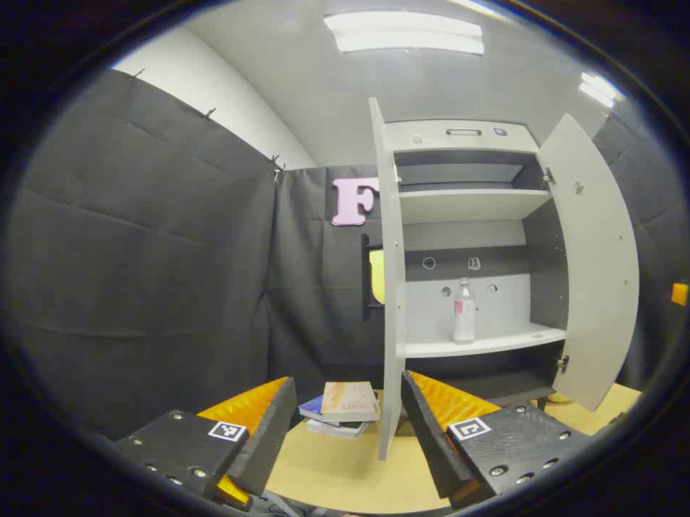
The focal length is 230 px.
depth at the spot at 407,291	0.84 m.
depth at the spot at 375,241	1.25 m.
depth at the spot at 313,201	1.37 m.
depth at the spot at 493,226	0.78 m.
depth at the spot at 360,373	1.08 m.
depth at the spot at 277,161	1.45 m.
